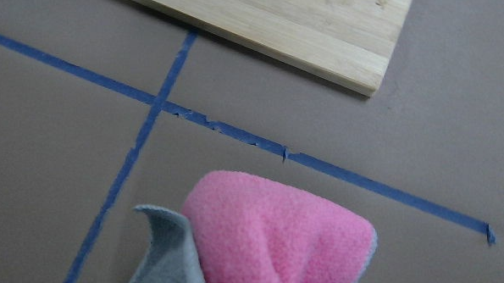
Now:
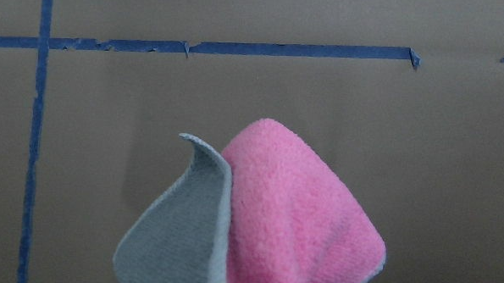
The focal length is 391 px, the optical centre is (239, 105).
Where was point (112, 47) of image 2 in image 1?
[218, 129]
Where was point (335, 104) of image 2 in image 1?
[408, 255]
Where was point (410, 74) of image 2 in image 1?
[483, 248]
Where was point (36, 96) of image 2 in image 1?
[134, 147]
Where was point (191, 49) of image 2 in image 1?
[289, 155]
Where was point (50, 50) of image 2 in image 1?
[162, 111]
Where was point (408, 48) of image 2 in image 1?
[486, 224]
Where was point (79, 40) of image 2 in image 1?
[191, 111]
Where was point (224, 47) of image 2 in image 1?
[320, 164]
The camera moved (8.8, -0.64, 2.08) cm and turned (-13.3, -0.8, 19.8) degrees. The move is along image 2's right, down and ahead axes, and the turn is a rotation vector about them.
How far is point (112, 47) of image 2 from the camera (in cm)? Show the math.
In image 1: (218, 129)
Lens distortion: small
With the camera's turn undone = (218, 129) rotated by (13.3, 0.8, -19.8) degrees = (217, 44)
Disparity in x = 217 - 112 = 105 px
Pixels from centre = 217 - 239 = -22 px
Depth = (focal length × move right - pixels from centre × move ahead) / disparity = (391 × 8.8 - (-22) × 2.08) / 105 = (3440.8 - (-45.76)) / 105 = 3486.56 / 105 = 33.2 cm
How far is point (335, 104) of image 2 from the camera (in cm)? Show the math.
In image 1: (408, 255)
Lens distortion: small
With the camera's turn undone = (408, 255) rotated by (13.3, 0.8, -19.8) degrees = (432, 97)
Disparity in x = 432 - 335 = 97 px
Pixels from centre = 432 - 239 = 193 px
Depth = (focal length × move right - pixels from centre × move ahead) / disparity = (391 × 8.8 - 193 × 2.08) / 97 = (3440.8 - 401.44) / 97 = 3039.36 / 97 = 31.3 cm
